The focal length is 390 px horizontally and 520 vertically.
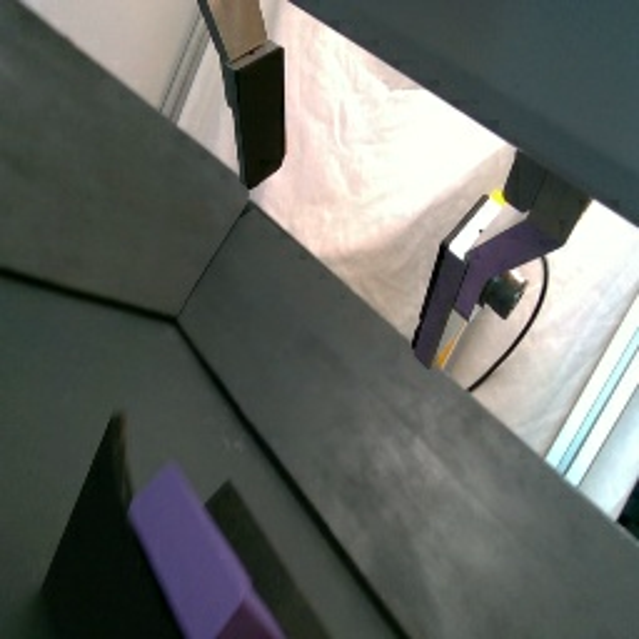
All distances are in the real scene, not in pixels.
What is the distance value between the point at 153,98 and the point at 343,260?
0.60 meters

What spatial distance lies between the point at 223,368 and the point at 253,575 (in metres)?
0.24

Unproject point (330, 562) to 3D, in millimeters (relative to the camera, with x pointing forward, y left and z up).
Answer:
(333, -16, -155)

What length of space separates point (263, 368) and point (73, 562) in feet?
0.94

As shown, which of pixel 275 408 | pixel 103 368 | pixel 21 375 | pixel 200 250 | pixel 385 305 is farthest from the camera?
pixel 385 305

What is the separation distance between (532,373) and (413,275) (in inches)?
7.26

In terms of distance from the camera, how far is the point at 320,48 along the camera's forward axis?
0.74 m

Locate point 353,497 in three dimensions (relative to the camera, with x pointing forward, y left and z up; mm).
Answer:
(367, -39, -124)

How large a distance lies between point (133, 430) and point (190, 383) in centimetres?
11.4

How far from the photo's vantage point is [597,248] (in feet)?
1.55

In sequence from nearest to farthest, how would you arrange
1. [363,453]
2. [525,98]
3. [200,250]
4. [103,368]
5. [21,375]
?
[525,98]
[21,375]
[103,368]
[363,453]
[200,250]

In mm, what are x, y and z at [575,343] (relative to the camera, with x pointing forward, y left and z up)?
(475, -323, -19)

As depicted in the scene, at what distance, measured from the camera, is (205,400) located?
40.9cm

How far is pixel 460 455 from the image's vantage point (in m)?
0.39

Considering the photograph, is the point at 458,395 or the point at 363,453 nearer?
the point at 363,453

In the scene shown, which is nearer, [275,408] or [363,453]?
[363,453]

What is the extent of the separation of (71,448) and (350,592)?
0.23 metres

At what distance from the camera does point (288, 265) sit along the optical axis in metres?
0.55

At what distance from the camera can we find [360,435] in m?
0.40

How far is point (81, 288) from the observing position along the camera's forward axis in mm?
397

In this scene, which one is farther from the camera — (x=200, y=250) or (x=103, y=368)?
(x=200, y=250)

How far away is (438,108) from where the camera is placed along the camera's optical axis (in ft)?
1.94

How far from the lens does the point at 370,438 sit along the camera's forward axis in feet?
1.32
